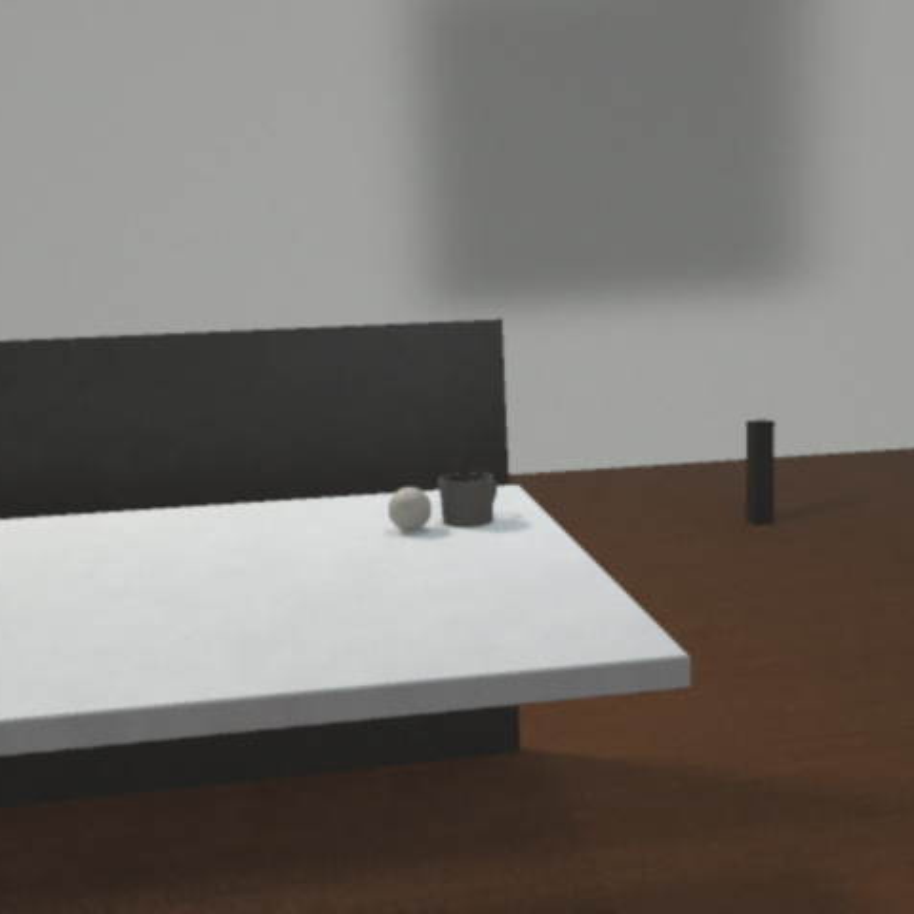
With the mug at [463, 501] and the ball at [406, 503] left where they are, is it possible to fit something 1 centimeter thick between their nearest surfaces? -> Yes.
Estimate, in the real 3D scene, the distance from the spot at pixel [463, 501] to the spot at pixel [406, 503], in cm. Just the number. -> 9
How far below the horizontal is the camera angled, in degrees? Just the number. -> 8
